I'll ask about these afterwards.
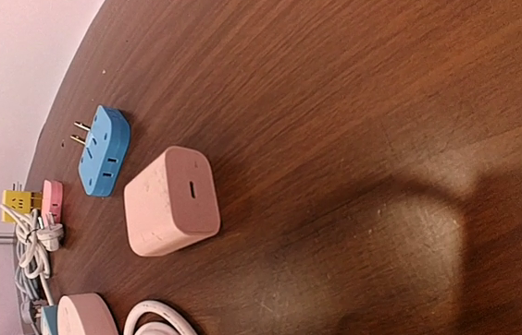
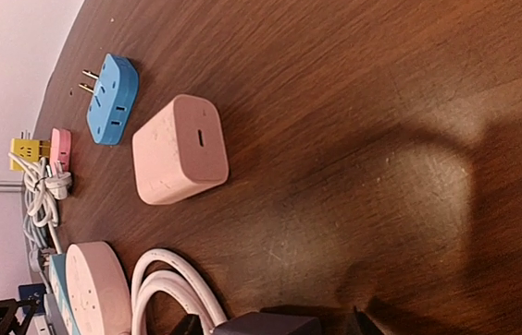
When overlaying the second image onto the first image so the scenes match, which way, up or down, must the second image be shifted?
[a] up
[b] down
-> [b]
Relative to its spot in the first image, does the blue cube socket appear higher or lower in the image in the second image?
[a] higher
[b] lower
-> [a]
